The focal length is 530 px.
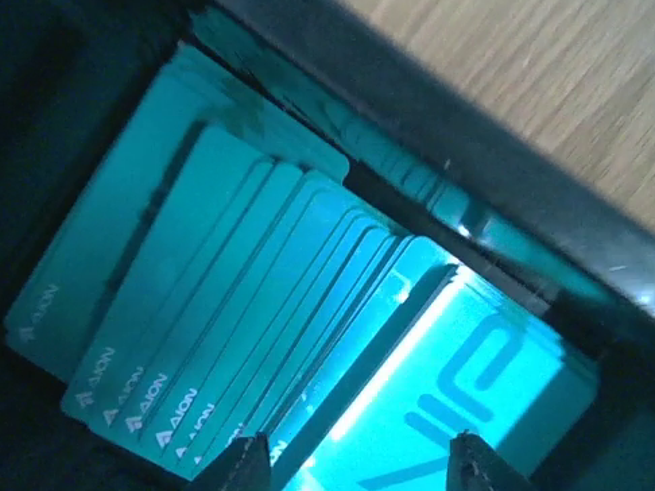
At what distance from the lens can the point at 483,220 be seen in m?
0.08

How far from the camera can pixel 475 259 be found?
0.14m

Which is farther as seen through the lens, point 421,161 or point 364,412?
point 364,412

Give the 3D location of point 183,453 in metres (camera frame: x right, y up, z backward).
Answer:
(-0.038, -0.055, -0.139)

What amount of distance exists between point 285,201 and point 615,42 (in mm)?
96

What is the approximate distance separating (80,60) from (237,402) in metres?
0.10

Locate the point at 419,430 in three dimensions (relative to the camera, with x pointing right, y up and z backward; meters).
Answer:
(0.023, -0.047, -0.130)

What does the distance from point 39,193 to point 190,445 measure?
3.03 inches

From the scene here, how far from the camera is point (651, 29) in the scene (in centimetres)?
13.7

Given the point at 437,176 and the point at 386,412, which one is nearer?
the point at 437,176

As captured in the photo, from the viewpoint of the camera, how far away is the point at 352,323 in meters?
0.13

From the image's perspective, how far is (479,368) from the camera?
0.13 metres

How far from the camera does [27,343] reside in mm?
143

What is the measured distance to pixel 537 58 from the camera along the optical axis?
14.0 cm

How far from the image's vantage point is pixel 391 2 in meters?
0.14

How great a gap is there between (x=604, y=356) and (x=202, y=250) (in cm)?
10.8

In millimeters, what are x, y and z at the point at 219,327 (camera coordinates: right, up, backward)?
(-28, -21, -137)

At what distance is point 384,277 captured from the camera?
0.434ft

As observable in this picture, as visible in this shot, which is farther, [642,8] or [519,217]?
[642,8]

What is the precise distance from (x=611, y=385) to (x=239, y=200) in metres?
0.11
